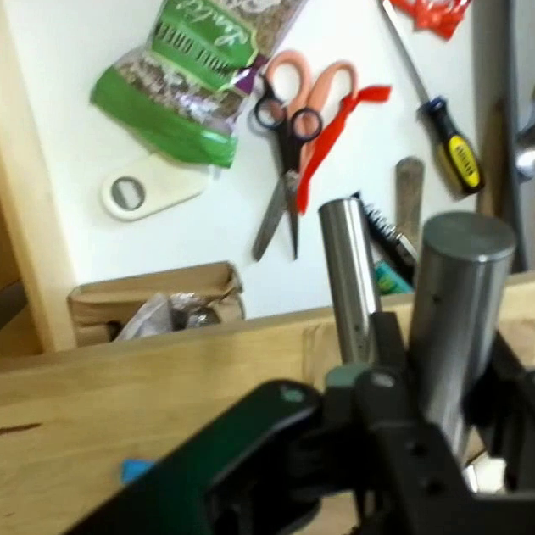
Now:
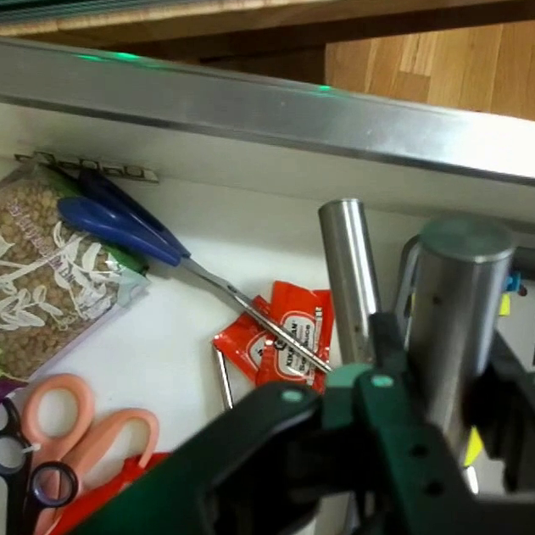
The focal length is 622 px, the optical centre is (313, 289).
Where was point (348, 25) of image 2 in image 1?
out of view
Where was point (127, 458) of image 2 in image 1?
[342, 98]
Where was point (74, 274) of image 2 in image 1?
out of view
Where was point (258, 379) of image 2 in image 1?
[413, 14]
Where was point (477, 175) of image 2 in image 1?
out of view
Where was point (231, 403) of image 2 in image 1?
[403, 35]
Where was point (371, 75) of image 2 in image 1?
out of view
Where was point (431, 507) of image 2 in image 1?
on the gripper
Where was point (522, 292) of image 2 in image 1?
out of view
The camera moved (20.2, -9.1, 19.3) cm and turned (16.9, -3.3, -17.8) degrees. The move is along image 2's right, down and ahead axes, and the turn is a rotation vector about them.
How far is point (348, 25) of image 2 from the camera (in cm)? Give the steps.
Match in image 1: out of view, so can't triangulate
Estimated depth ≈ 41.9 cm
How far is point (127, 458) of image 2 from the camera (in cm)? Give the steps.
Match in image 1: (342, 98)
Lens distortion: small
Without the rotation = (342, 98) rotated by (-16.9, 3.3, 17.8) degrees = (403, 306)
Disparity in x = 403 - 127 = 276 px
Pixels from centre = 403 - 313 = 90 px
Depth = (focal length * move right - pixels from centre * move ahead) / disparity = (622 * 20.2 - 90 * 19.3) / 276 = (12564.4 - 1737) / 276 = 10827.4 / 276 = 39.2 cm
